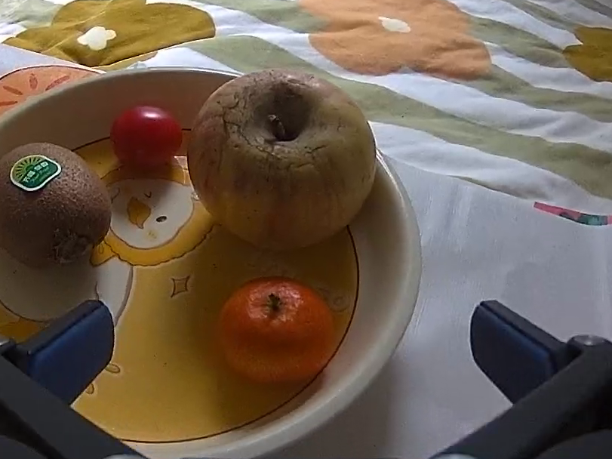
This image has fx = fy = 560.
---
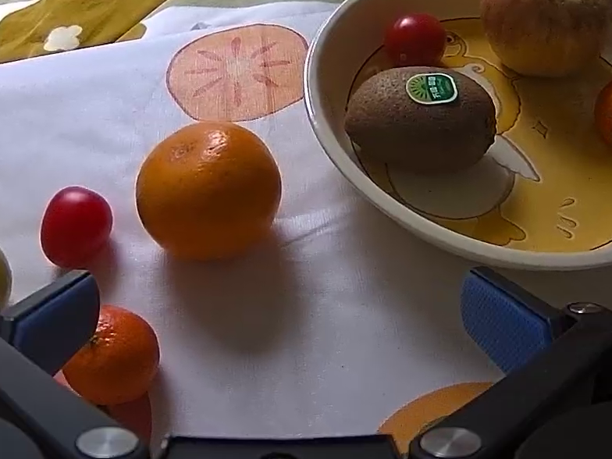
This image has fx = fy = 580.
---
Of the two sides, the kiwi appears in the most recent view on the right.
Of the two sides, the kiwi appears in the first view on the left.
